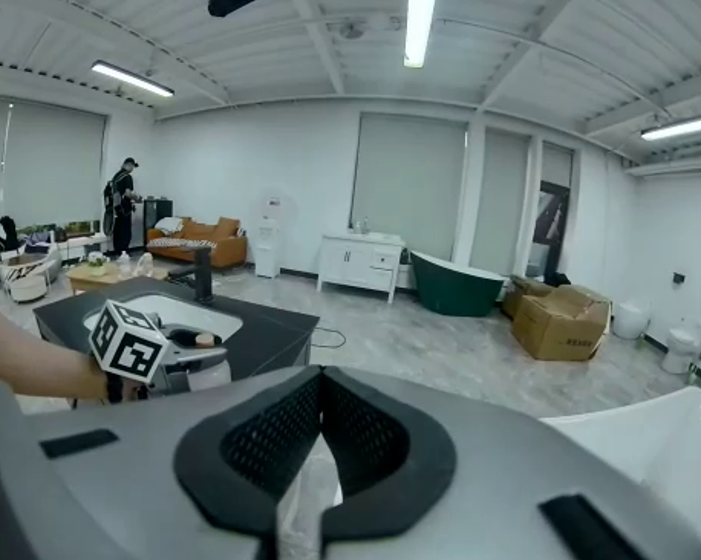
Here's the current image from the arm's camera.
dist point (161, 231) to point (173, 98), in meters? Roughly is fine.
approximately 2.37m
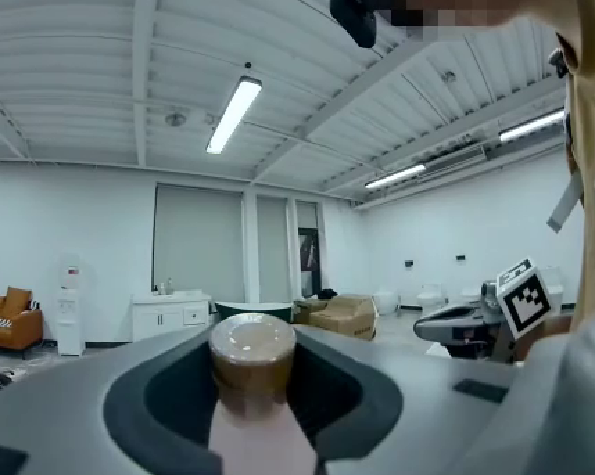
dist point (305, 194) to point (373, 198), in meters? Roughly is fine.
approximately 1.78m
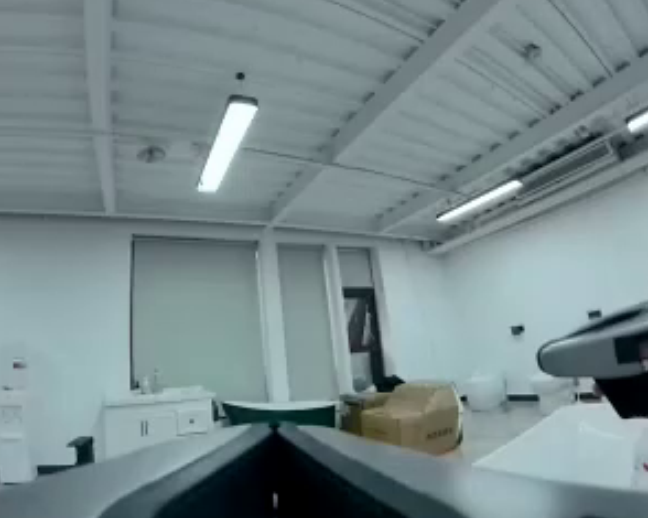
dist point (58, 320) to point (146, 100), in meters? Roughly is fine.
approximately 2.35m
